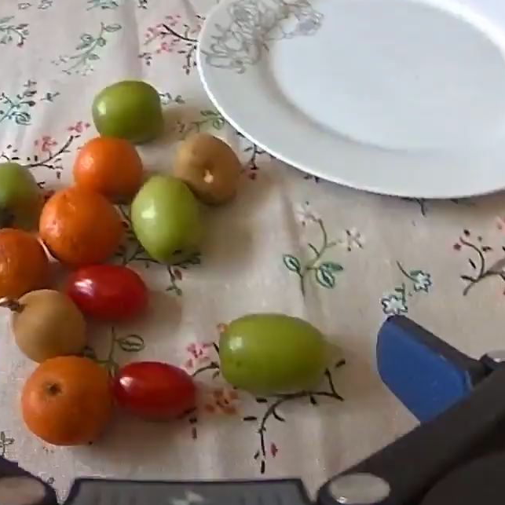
If this photo were mirrored side-to-side, on which side of centre would the white plate located at (x=383, y=74) be: left or right?
A: right
B: left
=> B: left
Scanning the photo from its right edge to its left, does the centre come before or after the white plate located at (x=383, y=74)?
A: before
B: after
=> B: after
